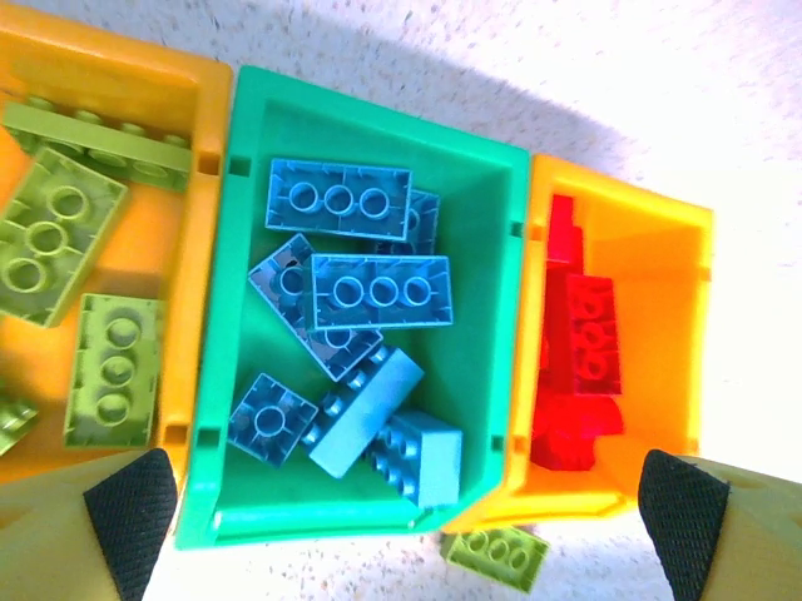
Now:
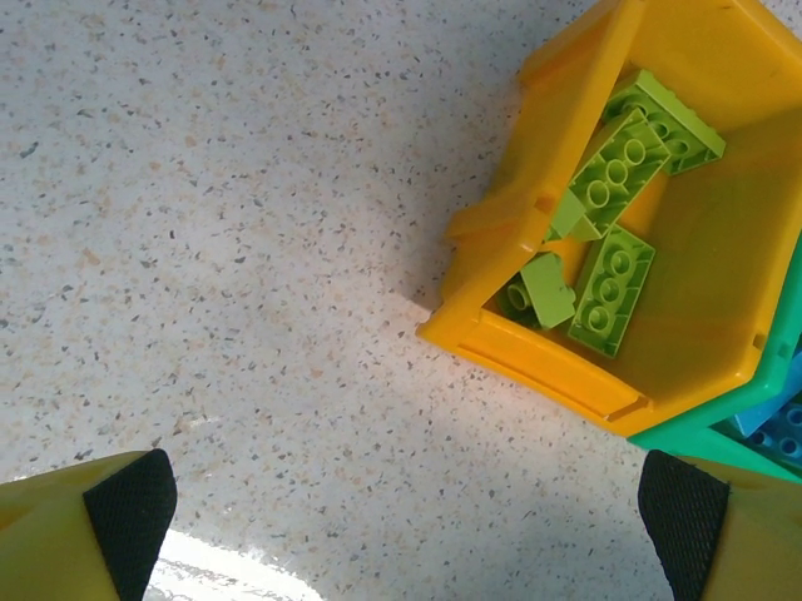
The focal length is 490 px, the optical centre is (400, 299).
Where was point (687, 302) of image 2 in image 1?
hidden
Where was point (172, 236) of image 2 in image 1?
out of view
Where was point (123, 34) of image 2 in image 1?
out of view
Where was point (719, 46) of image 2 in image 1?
[28, 60]
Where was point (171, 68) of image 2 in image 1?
out of view
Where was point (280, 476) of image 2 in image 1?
out of view
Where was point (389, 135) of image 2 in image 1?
out of view
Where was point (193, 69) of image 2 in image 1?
out of view
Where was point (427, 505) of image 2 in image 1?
out of view
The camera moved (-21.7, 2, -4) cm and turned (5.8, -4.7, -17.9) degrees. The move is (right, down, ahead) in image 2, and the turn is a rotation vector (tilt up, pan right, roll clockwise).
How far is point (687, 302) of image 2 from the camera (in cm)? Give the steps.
In image 1: hidden, so can't triangulate
Depth: about 22.9 cm
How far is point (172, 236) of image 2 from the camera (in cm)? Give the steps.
In image 1: out of view, so can't triangulate
Depth: about 19.9 cm
